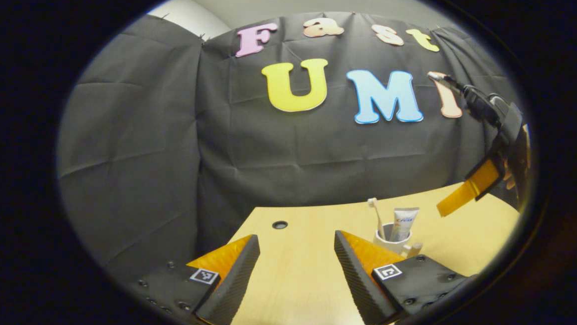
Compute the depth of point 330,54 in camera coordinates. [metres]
0.687
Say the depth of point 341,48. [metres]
0.668
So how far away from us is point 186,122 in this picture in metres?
0.805
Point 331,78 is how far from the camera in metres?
0.710
